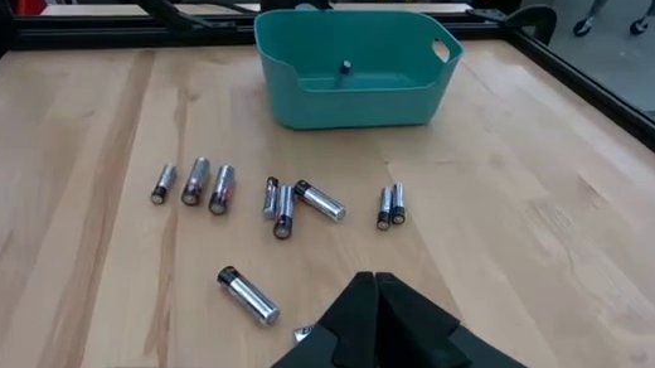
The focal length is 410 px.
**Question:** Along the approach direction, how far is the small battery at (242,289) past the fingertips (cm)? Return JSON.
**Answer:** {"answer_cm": 13.6}

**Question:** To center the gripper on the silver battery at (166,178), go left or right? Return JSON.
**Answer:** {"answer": "left"}

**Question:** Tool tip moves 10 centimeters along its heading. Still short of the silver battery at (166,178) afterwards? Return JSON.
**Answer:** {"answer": true}

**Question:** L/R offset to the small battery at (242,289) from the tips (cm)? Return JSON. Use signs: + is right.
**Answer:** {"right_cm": -7.3}

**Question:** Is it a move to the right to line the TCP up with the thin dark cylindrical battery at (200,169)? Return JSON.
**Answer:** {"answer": false}

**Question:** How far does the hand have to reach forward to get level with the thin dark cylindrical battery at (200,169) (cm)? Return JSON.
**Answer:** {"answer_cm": 25.0}

